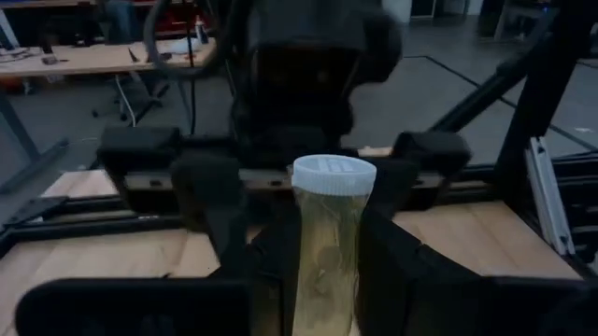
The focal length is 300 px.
- For this image, determine the depth of the point at 325,256. In centimeters, please. Answer in a sentence.
- From the viewpoint of this photo, the point at 325,256 is 10 cm away.
- For this image, determine the depth of the white cap at 334,175. In centimeters, please. Answer in a sentence.
- From the viewpoint of this photo, the white cap at 334,175 is 10 cm away.
- For this image, determine the depth of the point at 459,58. In centimeters, please. Answer in a sentence.
- From the viewpoint of this photo, the point at 459,58 is 422 cm away.
- For this image, determine the depth of the point at 357,170. In centimeters, please. Answer in a sentence.
- From the viewpoint of this photo, the point at 357,170 is 10 cm away.
- For this image, determine the depth of the point at 542,225. In centimeters, please. Answer in a sentence.
- From the viewpoint of this photo, the point at 542,225 is 39 cm away.
- For this image, determine the depth of the point at 489,271. In centimeters, please. Answer in a sentence.
- From the viewpoint of this photo, the point at 489,271 is 36 cm away.
- Distance from camera to the point at 578,224: does it exceed 93 cm?
- No.
- Estimate depth: the point at 115,117. In centimeters, please. Answer in a sentence.
- From the viewpoint of this photo, the point at 115,117 is 304 cm away.
